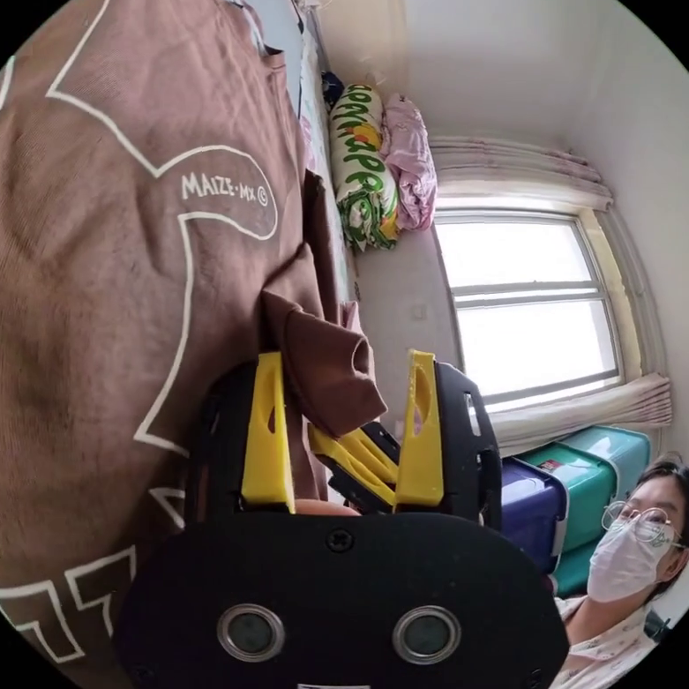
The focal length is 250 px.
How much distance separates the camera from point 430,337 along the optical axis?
1530 mm

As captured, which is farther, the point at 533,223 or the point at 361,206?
the point at 533,223

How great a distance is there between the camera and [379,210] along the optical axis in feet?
3.977

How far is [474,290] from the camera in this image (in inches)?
69.93

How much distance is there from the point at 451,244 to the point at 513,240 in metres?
0.617

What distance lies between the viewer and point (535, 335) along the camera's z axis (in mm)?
1678

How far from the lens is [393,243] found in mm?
1560

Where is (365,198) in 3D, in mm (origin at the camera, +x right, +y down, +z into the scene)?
(105, -728, 1107)

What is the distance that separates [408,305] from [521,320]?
41.10 inches

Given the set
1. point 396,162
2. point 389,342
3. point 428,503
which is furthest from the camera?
point 389,342

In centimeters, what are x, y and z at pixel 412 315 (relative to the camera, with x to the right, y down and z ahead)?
(44.0, -18.9, 155.9)

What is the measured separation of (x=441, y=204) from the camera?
5.842ft

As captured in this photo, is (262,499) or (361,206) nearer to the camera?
(262,499)

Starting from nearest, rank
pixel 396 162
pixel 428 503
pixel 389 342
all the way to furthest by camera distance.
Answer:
1. pixel 428 503
2. pixel 396 162
3. pixel 389 342

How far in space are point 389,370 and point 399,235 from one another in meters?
0.918

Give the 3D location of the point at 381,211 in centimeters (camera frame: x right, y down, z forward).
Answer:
(20.1, -72.2, 122.3)

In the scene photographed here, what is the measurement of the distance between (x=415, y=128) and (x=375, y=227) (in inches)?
26.00

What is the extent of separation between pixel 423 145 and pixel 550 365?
1891 mm

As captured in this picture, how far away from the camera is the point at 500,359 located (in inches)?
67.05

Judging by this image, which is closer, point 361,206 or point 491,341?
point 361,206

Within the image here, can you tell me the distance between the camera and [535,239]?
174.4cm

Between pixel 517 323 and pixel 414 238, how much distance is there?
3.545 feet

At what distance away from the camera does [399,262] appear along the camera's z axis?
5.255 ft
